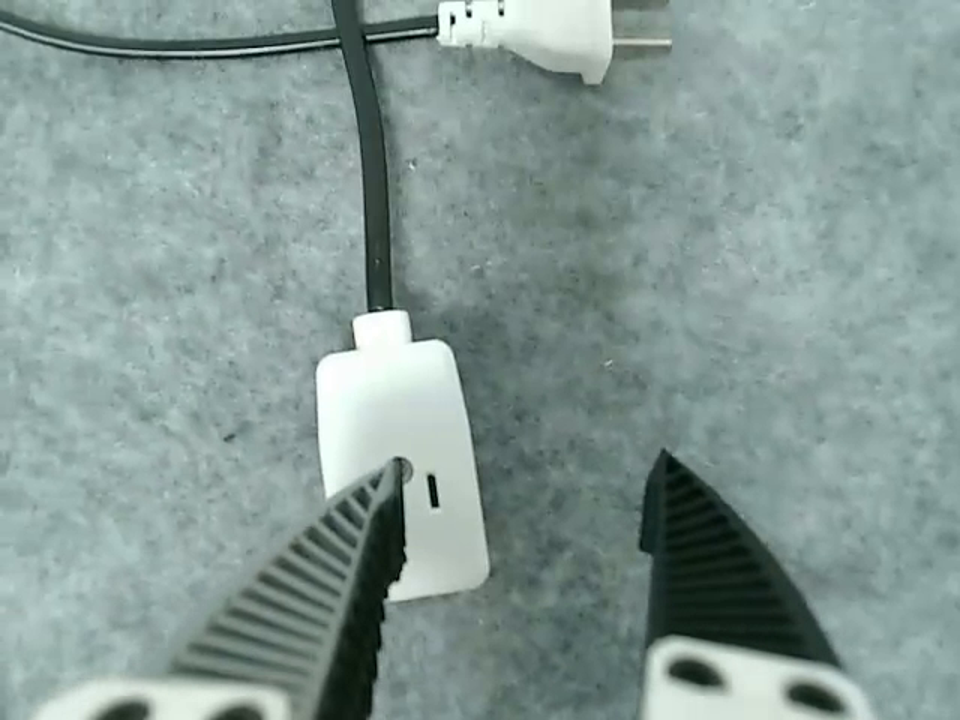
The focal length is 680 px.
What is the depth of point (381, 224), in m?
0.155
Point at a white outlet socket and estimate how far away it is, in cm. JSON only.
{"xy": [407, 435], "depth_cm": 13.4}
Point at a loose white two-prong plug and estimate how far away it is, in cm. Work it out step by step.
Location: (533, 30)
Endpoints: (440, 42), (669, 42)
Apparent size = 669 − 440 = 229 px
True size ≈ 5.5 cm
Depth = focal length × true size / apparent size = 680 × 5.5 / 229 = 16.3 cm
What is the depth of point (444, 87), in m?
0.160
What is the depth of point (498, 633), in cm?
15.1
